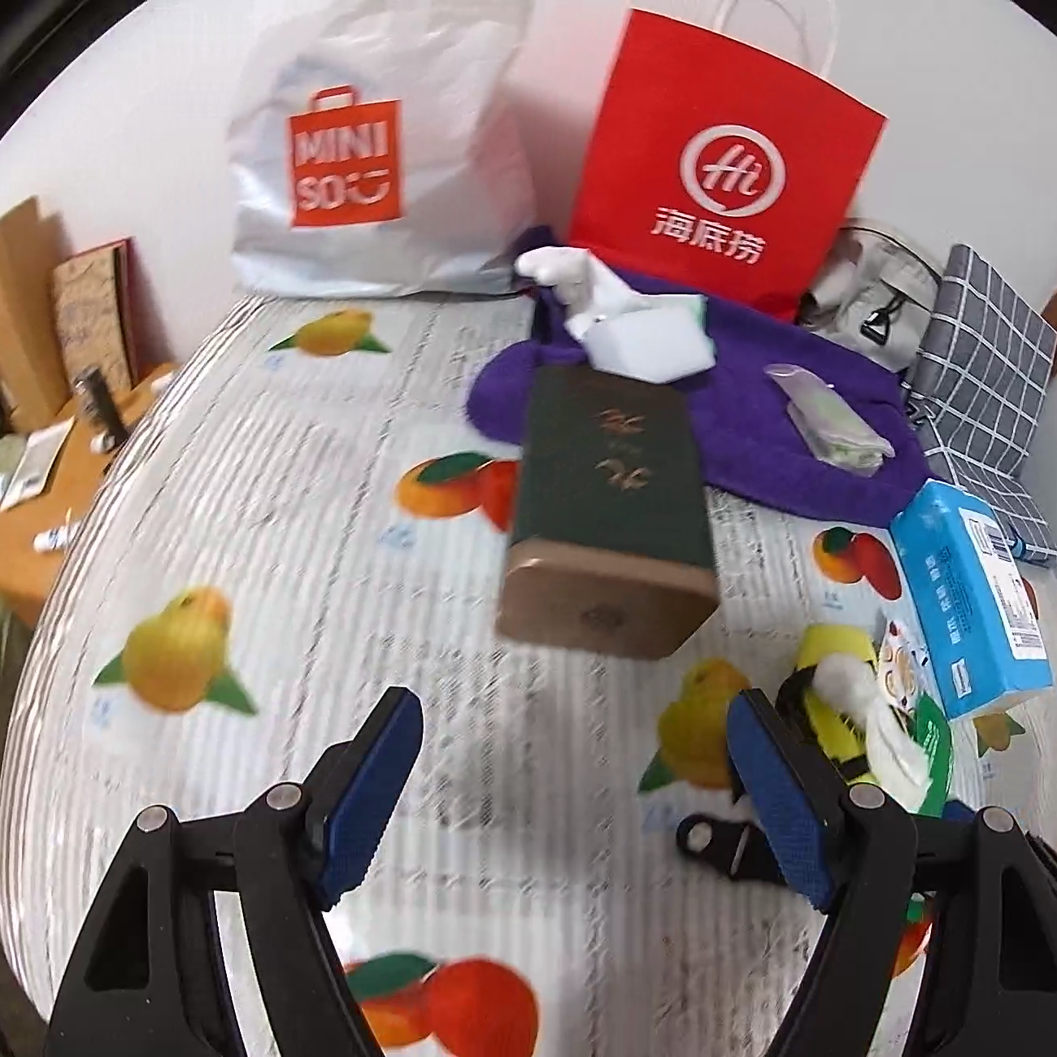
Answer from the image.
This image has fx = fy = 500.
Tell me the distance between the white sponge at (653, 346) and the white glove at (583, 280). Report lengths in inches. Close to 3.7 in.
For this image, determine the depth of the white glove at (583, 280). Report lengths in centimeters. About 32.5 cm from the camera.
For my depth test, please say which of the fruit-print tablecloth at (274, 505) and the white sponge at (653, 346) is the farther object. Farther: the white sponge
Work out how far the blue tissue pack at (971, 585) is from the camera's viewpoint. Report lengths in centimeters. The blue tissue pack at (971, 585) sits about 24.0 cm away.
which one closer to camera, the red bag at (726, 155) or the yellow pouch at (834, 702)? Should be the yellow pouch.
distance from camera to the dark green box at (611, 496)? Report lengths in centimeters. Roughly 18.8 cm.
